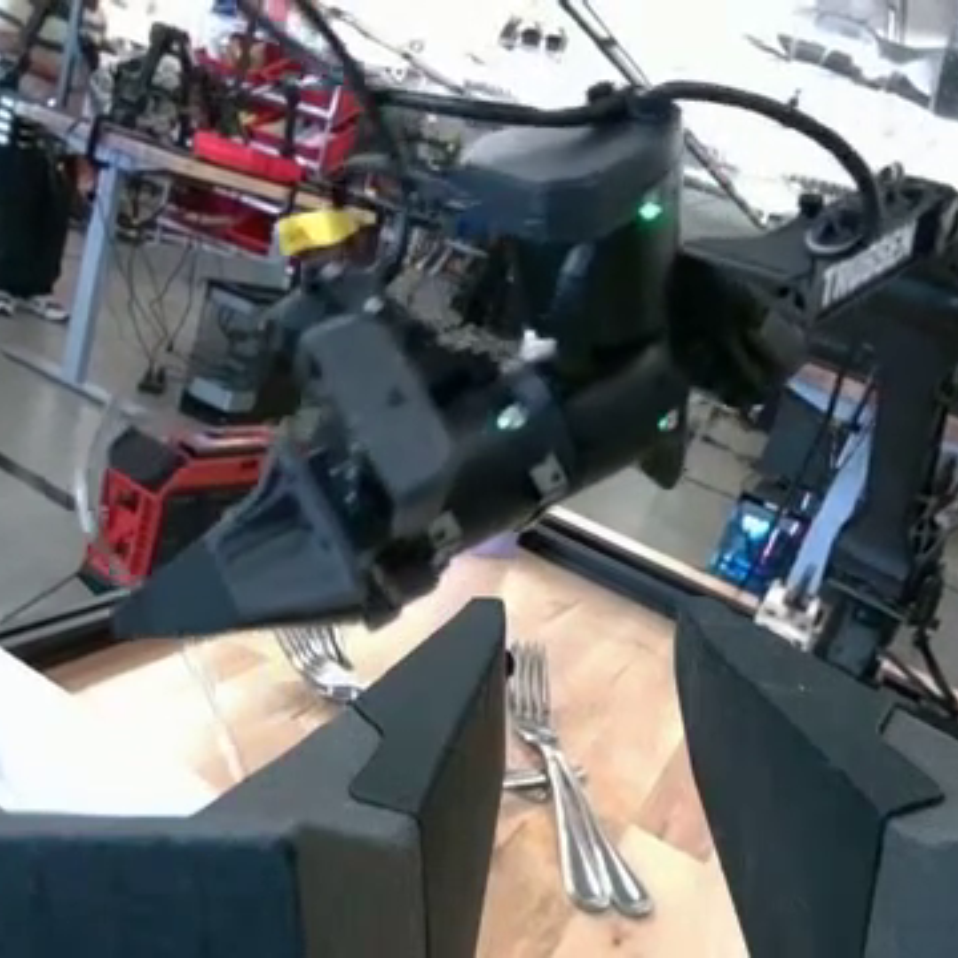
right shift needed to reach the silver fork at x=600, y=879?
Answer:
yep
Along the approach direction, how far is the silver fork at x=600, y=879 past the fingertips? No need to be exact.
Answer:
9 inches
